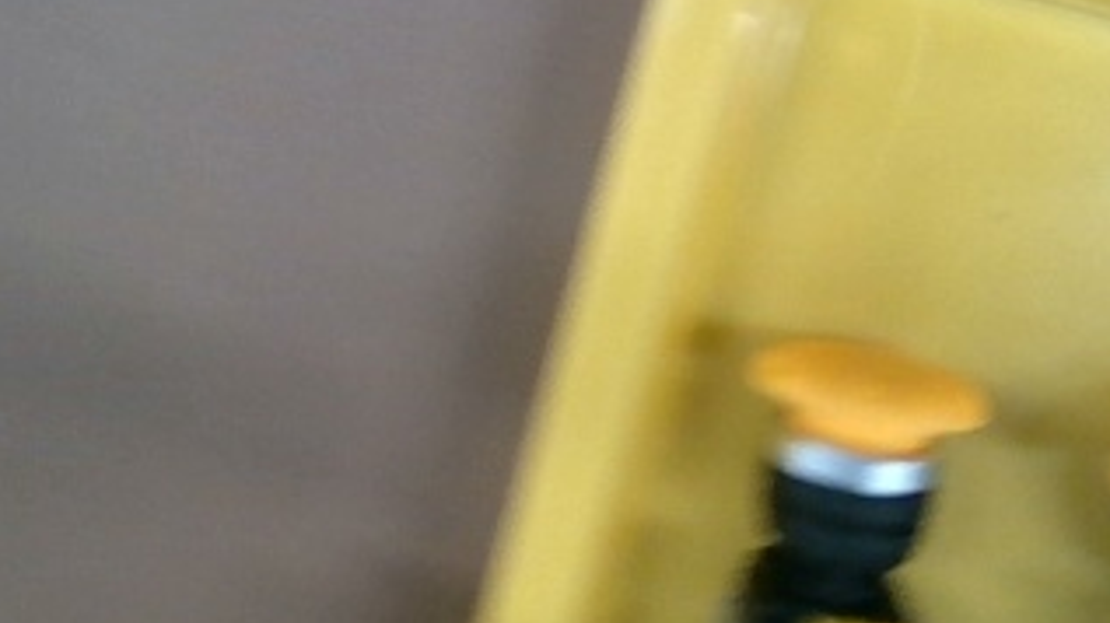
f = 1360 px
Query: What's the range from the camera to the yellow-capped button seen at (852, 393)?
Result: about 8.9 in
Query: How long is the yellow-capped button seen at (852, 393), as best you can tell?
Result: about 1.5 in
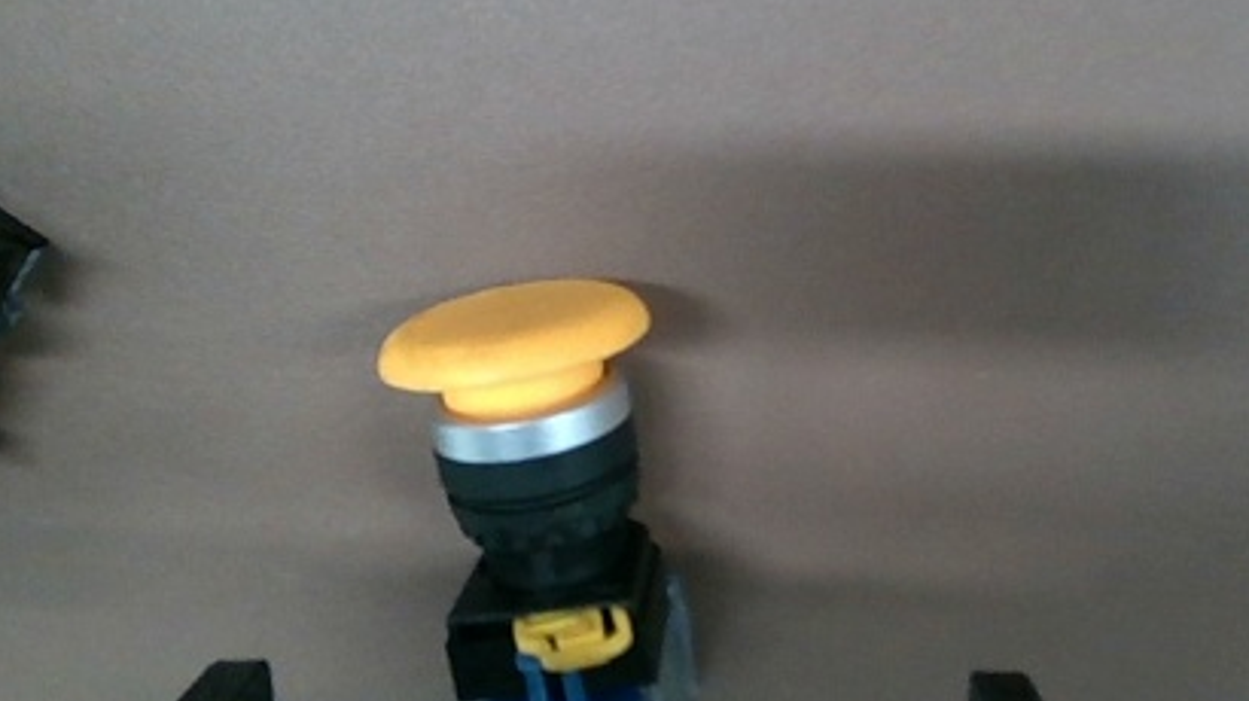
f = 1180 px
Query: What's the range from the camera to the yellow-capped button seen at (522, 352)?
Result: about 6.3 in
